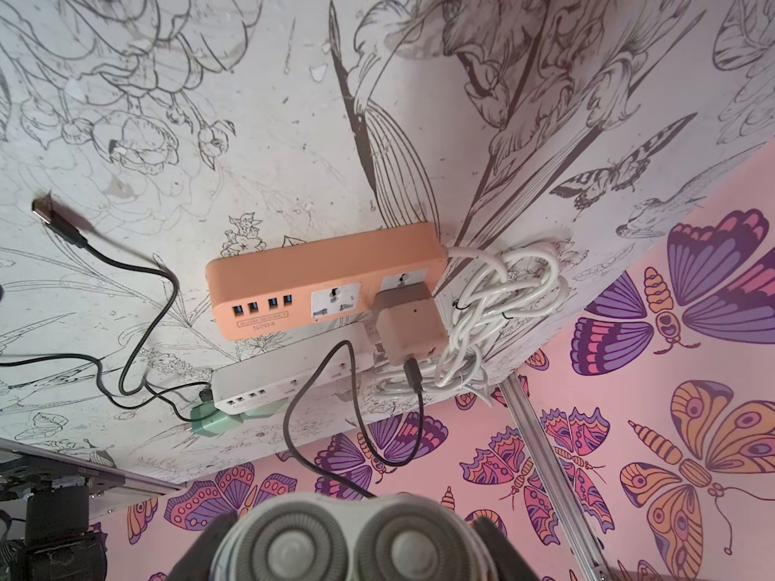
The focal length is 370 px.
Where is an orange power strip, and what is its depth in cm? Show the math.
Position in the image: (288, 287)
Edges: (212, 302), (446, 258)
Apparent size = √((446 - 212)² + (302 - 258)²) = 238 px
Actual size ≈ 15.4 cm
Depth = focal length × actual size / apparent size = 370 × 15.4 / 238 = 23.9 cm
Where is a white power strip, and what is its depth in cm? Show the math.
Position in the image: (262, 380)
Edges: (213, 396), (370, 342)
Apparent size = √((370 - 213)² + (396 - 342)²) = 166 px
Actual size ≈ 15.6 cm
Depth = focal length × actual size / apparent size = 370 × 15.6 / 166 = 34.8 cm
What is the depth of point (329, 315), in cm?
27.3
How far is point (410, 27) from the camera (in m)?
0.154
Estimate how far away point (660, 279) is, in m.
0.466
